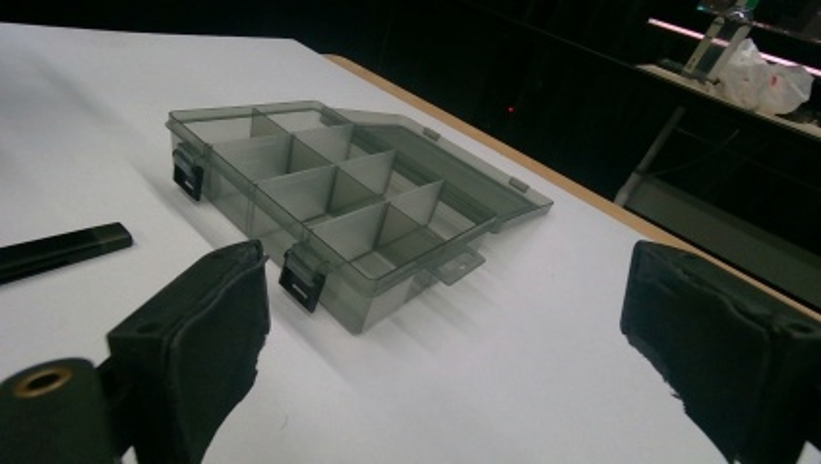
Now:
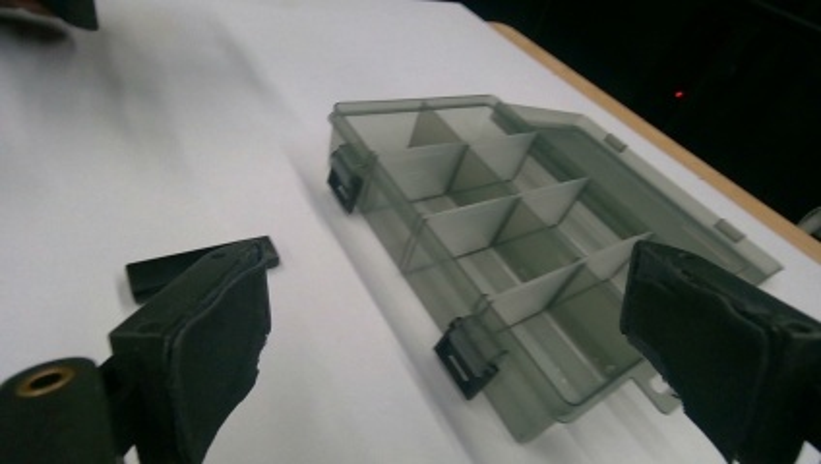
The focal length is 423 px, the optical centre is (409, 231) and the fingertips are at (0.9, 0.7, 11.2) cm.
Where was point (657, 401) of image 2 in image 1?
[445, 277]
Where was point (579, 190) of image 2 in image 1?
[392, 161]
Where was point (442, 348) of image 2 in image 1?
[286, 281]
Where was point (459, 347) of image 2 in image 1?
[294, 270]
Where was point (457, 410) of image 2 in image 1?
[304, 323]
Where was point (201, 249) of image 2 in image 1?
[48, 238]
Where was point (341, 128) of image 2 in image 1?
[179, 131]
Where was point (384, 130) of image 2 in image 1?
[222, 134]
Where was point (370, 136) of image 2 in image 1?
[208, 136]
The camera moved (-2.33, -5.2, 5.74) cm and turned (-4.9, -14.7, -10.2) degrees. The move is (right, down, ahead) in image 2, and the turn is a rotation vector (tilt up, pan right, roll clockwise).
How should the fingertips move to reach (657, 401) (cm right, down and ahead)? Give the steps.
In image 1: (445, 277)
Lens distortion: small
Corrected for the turn = (445, 277) rotated by (4.9, 14.7, 10.2) degrees = (552, 258)
Shift in y = 258 - 401 = -143 px
Pixels from centre = 258 - 231 = 27 px
Depth = (focal length · move down - pixels from centre · move ahead) / shift = (423 · (-5.2) - 27 · 5.74) / (-143) = (-2199.6 - 154.98) / (-143) = -2354.58 / (-143) = 16.5 cm
Right of the camera = (x - centre x) · depth / focal length = (657 - 409) · 16.5 / 423 = 9.7 cm
Down from the camera = (y - centre y) · depth / focal length = (401 - 231) · 16.5 / 423 = 6.6 cm
From the fingertips = (right, down, depth) - fingertips = (9.7, 6.6, 16.5) - (0.9, 0.7, 11.2) = (8.8, 5.9, 5.3) cm
If I closed now, would that point be between the fingertips? no
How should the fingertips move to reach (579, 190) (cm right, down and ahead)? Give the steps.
In image 1: (392, 161)
Lens distortion: small
Corrected for the turn = (392, 161) rotated by (4.9, 14.7, 10.2) degrees = (519, 129)
Shift in y = 129 - 190 = -61 px
Pixels from centre = 129 - 231 = -102 px
Depth = (focal length · move down - pixels from centre · move ahead) / shift = (423 · (-5.2) - (-102) · 5.74) / (-61) = (-2199.6 - (-585.48)) / (-61) = -1614.12 / (-61) = 26.5 cm
Right of the camera = (x - centre x) · depth / focal length = (579 - 409) · 26.5 / 423 = 10.7 cm
Down from the camera = (y - centre y) · depth / focal length = (190 - 231) · 26.5 / 423 = -2.6 cm
From the fingertips = (right, down, depth) - fingertips = (10.7, -2.6, 26.5) - (0.9, 0.7, 11.2) = (9.8, -3.3, 15.3) cm
If I closed now, would that point be between the fingertips? no
